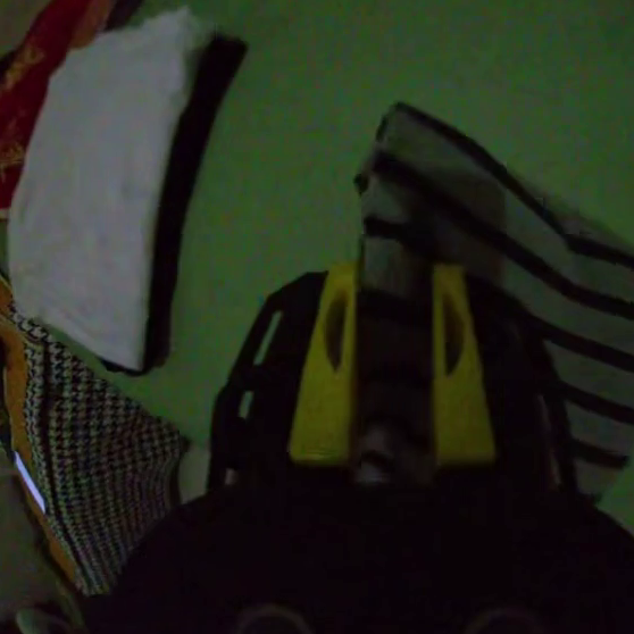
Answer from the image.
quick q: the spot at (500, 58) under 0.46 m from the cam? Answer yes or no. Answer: yes
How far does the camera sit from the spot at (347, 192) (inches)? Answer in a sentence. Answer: The camera sees the spot at (347, 192) at a depth of 11.1 in.
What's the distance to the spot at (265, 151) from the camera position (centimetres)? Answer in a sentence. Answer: The camera is separated from the spot at (265, 151) by 30.9 cm.
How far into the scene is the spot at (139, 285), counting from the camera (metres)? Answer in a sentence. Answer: The range from the camera to the spot at (139, 285) is 0.335 m.
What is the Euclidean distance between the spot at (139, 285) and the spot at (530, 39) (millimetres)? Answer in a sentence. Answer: A string stretched from the spot at (139, 285) to the spot at (530, 39) would measure 493 mm.
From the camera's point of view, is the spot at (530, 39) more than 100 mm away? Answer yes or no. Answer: yes
